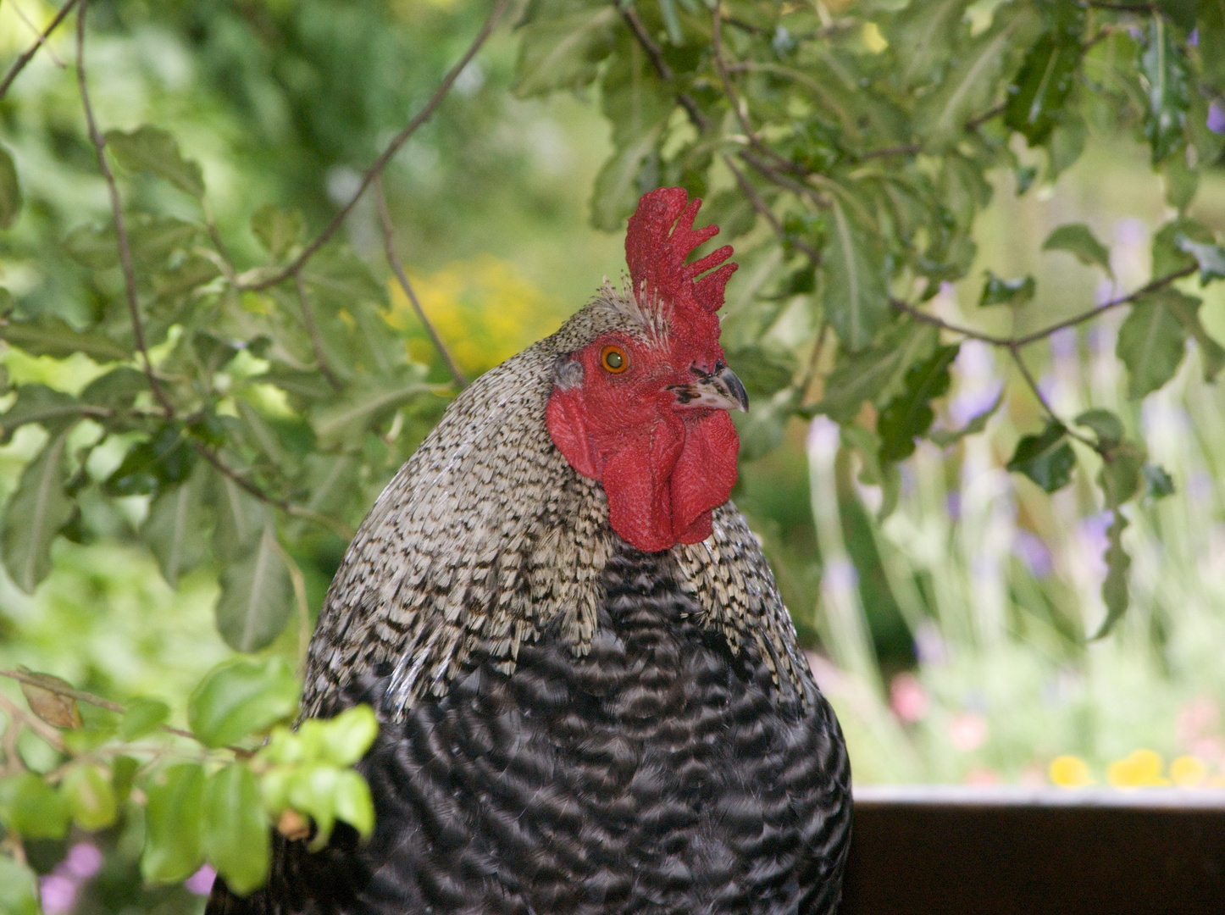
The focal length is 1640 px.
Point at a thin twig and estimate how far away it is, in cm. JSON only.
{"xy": [409, 287], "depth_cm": 82.4}
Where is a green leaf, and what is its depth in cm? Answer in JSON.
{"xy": [853, 282], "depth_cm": 74.9}
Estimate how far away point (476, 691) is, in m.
0.663
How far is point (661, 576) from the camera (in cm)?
70.2
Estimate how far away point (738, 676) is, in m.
0.688
